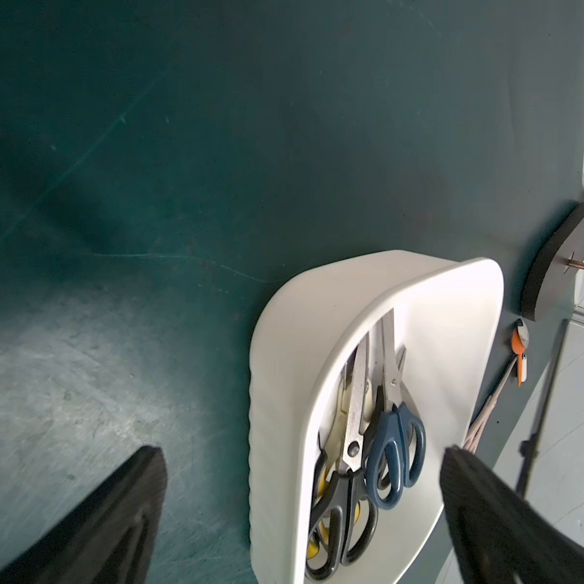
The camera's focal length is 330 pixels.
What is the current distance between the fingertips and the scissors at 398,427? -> around 163 millimetres
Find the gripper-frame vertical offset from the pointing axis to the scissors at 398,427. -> 105 millimetres down
